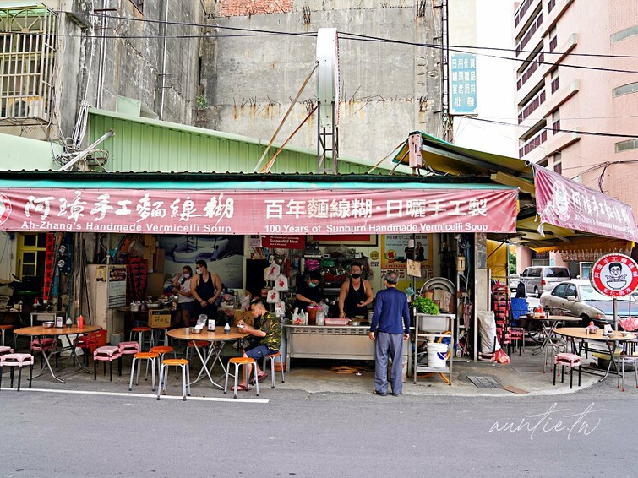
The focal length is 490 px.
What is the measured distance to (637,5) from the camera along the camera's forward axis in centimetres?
2697

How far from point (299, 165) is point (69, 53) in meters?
6.26

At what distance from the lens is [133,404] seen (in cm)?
695

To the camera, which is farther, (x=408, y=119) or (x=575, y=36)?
(x=575, y=36)

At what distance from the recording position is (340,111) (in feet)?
57.0

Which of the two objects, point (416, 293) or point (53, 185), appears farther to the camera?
point (416, 293)

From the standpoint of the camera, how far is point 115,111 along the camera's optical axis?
13.5 meters

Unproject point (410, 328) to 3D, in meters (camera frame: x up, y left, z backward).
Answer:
(-1.54, -1.58, -8.48)

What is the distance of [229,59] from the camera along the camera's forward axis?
18.4 meters

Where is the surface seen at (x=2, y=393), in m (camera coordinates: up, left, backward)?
(-2.34, 4.81, -7.48)

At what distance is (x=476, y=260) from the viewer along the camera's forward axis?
10638 millimetres

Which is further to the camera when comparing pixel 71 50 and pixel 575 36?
pixel 575 36

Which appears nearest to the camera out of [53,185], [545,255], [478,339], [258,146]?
[53,185]

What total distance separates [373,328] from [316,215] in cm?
204

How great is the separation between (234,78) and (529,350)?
44.6 ft

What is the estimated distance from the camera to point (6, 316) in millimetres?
11455

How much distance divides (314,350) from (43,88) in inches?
339

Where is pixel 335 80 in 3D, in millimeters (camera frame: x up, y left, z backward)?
(3311, -353, -10240)

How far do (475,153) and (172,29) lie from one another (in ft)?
42.1

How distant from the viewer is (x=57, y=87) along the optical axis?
37.6ft

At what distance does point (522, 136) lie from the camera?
45.9 meters

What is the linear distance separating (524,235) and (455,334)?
4.41m

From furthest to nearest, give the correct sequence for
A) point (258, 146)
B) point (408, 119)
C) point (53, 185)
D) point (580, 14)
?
point (580, 14), point (408, 119), point (258, 146), point (53, 185)
